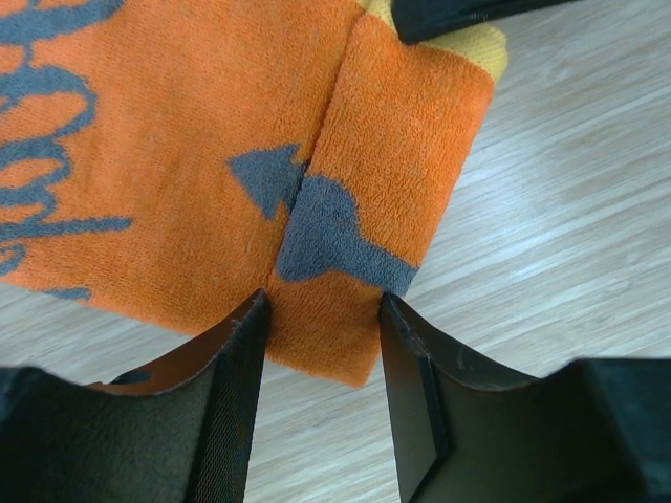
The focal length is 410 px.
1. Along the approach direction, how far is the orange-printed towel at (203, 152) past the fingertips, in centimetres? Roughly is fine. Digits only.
3
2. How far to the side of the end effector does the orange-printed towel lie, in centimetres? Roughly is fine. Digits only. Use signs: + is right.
-4
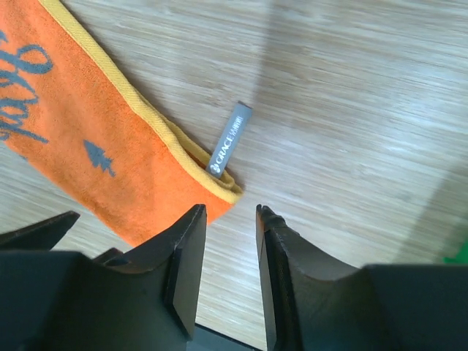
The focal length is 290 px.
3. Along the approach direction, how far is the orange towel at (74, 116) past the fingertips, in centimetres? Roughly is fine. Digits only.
10
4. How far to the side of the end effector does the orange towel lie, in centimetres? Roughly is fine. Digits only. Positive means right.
-13
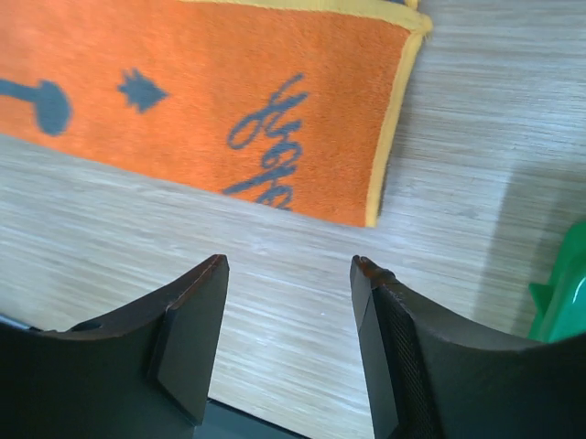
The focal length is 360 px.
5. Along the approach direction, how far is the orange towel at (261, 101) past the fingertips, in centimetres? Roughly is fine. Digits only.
10
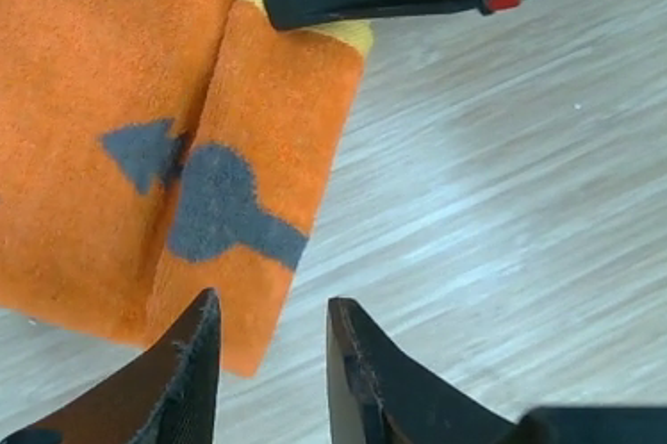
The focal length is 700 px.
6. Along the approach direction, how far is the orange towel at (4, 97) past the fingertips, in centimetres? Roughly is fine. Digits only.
10
